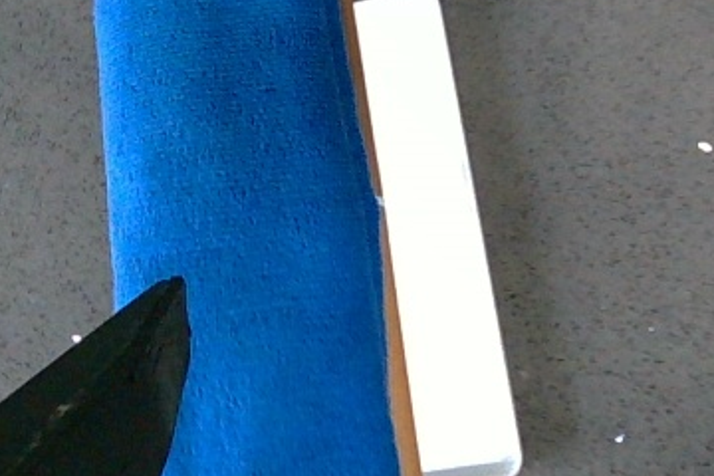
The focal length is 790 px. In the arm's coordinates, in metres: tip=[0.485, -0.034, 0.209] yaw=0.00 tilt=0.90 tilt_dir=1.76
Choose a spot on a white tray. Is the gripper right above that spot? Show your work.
White tray: pixel (441, 235)
Spot straight below the gripper: (577, 404)
Error right in the picture ~ -0.061 m
Error up in the picture ~ 0.078 m
Picture right, in the arm's axes = (cos(yaw), sin(yaw)) = (cos(0.00), sin(0.00)) = (1.000, 0.000)
Picture up, in the arm's axes = (-sin(yaw), cos(yaw)) = (0.000, 1.000)
Move = error right * picture right + error up * picture up = -0.061 * (1.000, 0.000) + 0.078 * (0.000, 1.000) = (-0.061, 0.078) m
Target = tip + move = (0.485, -0.034) + (-0.061, 0.078) = (0.424, 0.044) m
Distance to move = sqrt((-0.061)**2 + 0.078**2) = 0.099 m
Lined up (within 0.02 m)? 0.099 >= 0.02, so no
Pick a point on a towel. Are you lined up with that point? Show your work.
Towel: pixel (221, 193)
Spot straight below the gripper: (577, 404)
Error right in the picture ~ -0.098 m
Error up in the picture ~ 0.054 m
Picture right, in the arm's axes = (cos(yaw), sin(yaw)) = (cos(0.00), sin(0.00)) = (1.000, 0.000)
Picture up, in the arm's axes = (-sin(yaw), cos(yaw)) = (0.000, 1.000)
Move = error right * picture right + error up * picture up = -0.098 * (1.000, 0.000) + 0.054 * (0.000, 1.000) = (-0.098, 0.054) m
Target = tip + move = (0.485, -0.034) + (-0.098, 0.054) = (0.387, 0.020) m
Distance to move = sqrt((-0.098)**2 + 0.054**2) = 0.112 m
Lined up (within 0.02 m)? 0.112 >= 0.02, so no
